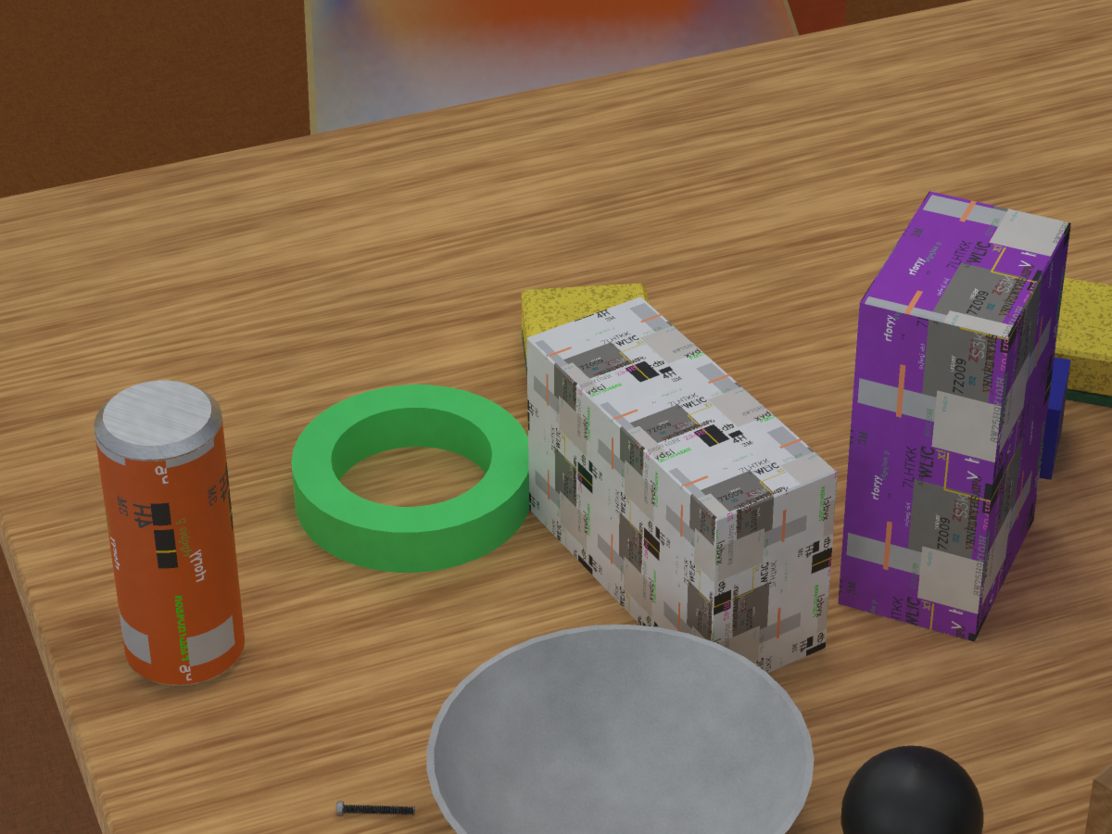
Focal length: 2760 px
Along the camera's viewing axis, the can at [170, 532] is 1154 mm out.
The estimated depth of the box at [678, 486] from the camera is 1161 mm.
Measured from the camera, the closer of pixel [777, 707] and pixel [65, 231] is pixel [777, 707].
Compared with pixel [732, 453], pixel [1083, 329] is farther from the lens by 193 mm.
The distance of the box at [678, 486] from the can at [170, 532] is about 214 mm.
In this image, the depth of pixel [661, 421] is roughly 1195 mm.
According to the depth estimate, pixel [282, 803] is 1154 mm from the camera.
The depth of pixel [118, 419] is 1145 mm.
